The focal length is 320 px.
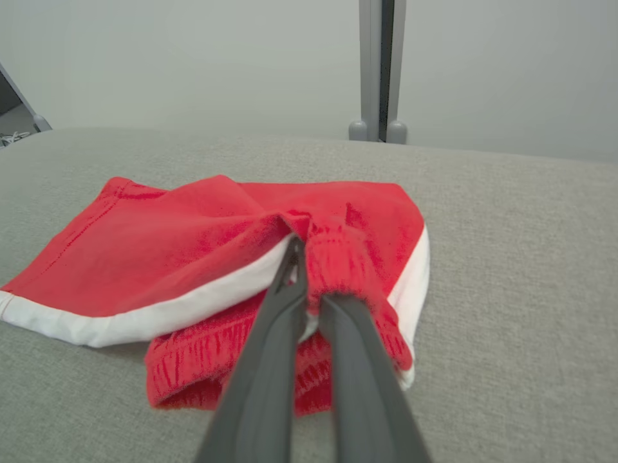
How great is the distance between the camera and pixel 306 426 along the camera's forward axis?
15.6cm

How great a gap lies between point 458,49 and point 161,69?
59.6 cm

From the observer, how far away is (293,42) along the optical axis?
1.844 feet

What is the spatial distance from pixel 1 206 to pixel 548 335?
1.697 ft

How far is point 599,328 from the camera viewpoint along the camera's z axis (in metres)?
0.169

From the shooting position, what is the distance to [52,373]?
0.195 m

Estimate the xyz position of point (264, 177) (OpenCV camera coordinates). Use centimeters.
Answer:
(-4.4, -5.5, 31.5)

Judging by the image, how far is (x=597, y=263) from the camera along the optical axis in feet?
0.655

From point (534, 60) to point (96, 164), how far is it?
64.6 cm

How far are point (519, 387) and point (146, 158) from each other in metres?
0.413

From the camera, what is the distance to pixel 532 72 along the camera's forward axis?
48.0cm

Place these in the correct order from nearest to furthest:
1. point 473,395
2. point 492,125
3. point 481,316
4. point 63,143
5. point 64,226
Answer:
1. point 473,395
2. point 481,316
3. point 64,226
4. point 63,143
5. point 492,125

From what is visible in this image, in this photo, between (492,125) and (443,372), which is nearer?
(443,372)

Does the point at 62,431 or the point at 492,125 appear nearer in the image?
the point at 62,431

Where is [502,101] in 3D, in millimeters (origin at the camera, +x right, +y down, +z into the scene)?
(332, -224, 524)

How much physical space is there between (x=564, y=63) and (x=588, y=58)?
0.030 metres

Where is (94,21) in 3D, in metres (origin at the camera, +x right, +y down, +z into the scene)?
(-0.452, -0.443, 0.646)

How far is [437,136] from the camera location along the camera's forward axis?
0.607m

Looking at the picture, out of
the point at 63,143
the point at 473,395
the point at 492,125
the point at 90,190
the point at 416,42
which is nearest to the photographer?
the point at 473,395

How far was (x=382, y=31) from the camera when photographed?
0.523 metres

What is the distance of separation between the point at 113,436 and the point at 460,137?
0.649 metres

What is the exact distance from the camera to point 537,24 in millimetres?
435
